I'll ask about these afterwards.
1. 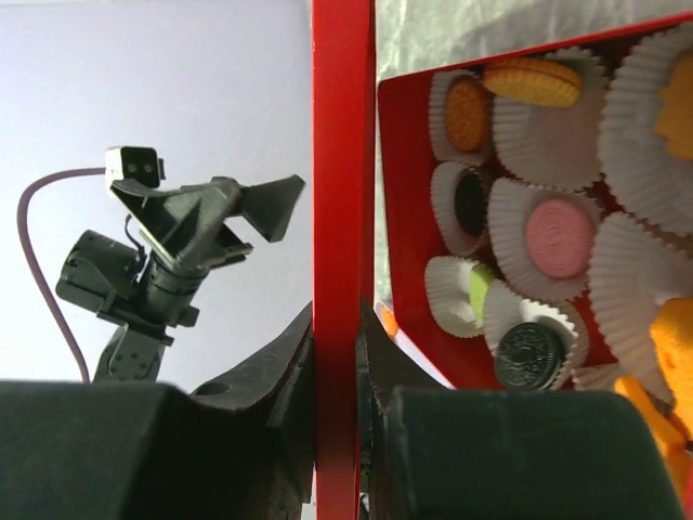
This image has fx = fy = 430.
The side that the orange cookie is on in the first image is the right.
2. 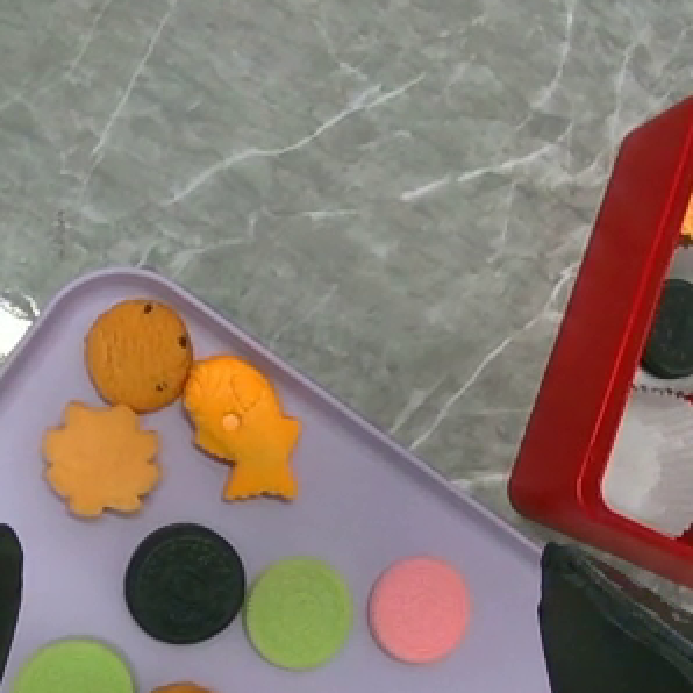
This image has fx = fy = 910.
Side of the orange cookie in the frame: left.
